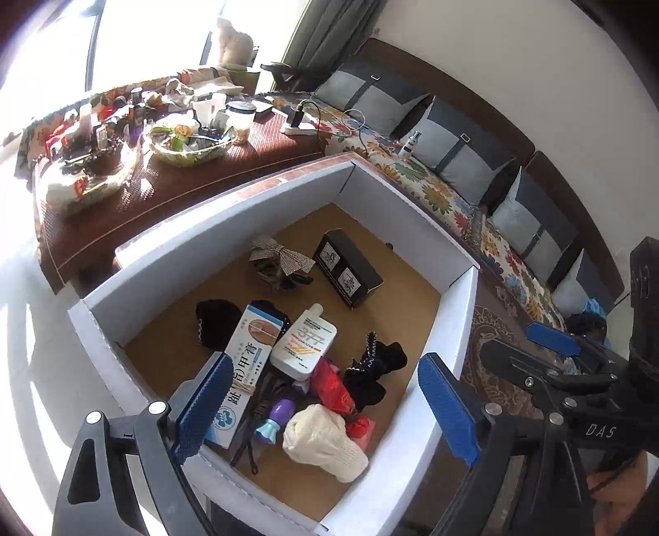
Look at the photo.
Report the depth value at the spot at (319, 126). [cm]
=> 95.3
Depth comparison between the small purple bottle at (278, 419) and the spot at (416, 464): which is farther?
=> small purple bottle at (278, 419)
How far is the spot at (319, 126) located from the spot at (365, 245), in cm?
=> 80.4
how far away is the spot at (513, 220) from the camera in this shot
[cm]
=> 108.0
